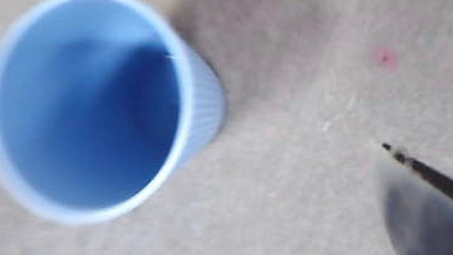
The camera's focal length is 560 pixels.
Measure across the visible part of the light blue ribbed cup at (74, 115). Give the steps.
Real size ≈ 8.7 cm
Edges: (1, 182), (171, 28)
Size in pixels = √((171 − 1)² + (182 − 28)²) = 229 px
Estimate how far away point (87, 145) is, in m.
0.26
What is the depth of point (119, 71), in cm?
29.2
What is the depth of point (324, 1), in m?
0.29
